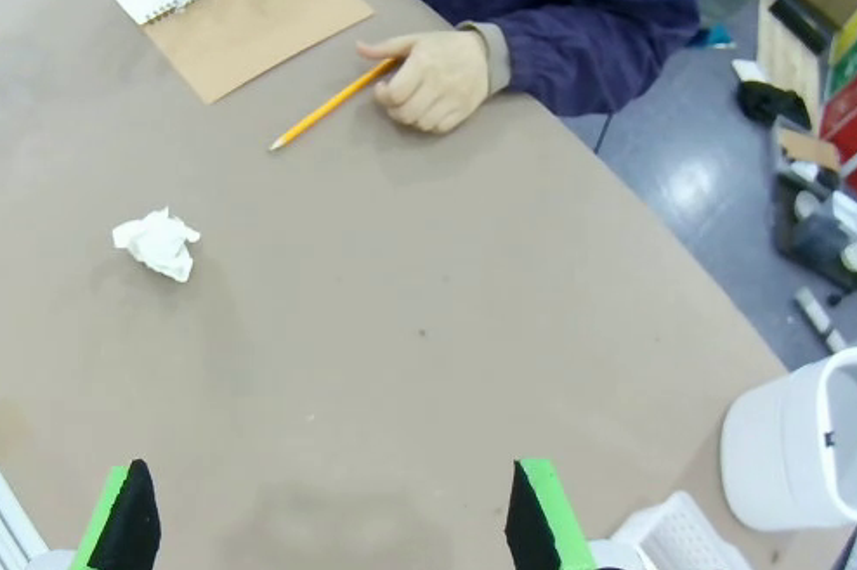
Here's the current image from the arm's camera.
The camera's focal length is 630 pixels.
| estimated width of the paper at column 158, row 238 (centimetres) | 5.9 |
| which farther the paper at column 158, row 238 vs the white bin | paper |
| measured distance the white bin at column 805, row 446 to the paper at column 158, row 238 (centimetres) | 52.1 |
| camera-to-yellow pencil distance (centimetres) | 55.8 |
